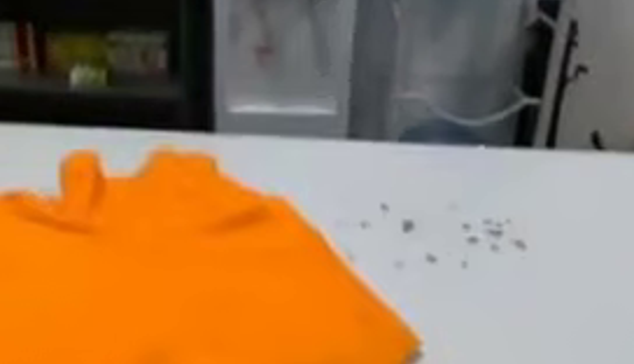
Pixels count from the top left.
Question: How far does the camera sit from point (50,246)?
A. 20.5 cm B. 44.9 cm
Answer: B. 44.9 cm

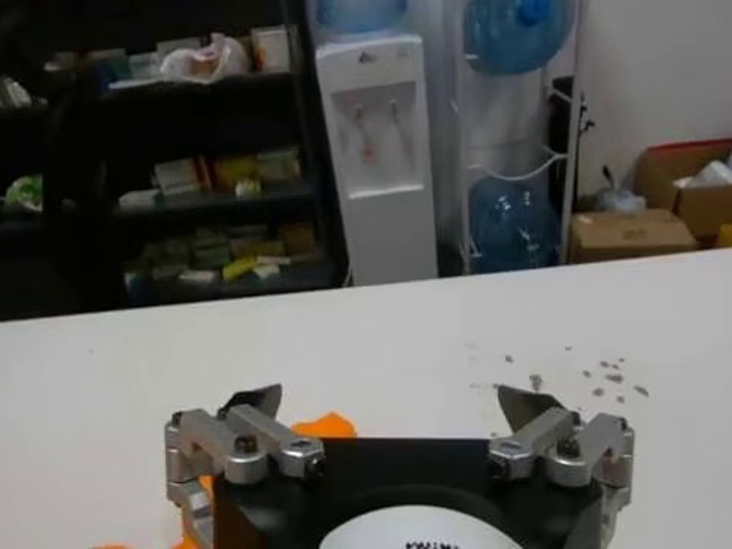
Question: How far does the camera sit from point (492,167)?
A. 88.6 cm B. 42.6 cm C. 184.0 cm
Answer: C. 184.0 cm

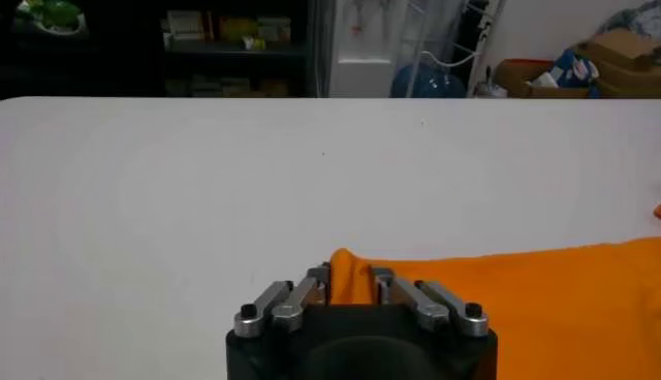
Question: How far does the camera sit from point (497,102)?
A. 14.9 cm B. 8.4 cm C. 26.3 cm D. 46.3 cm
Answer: D. 46.3 cm

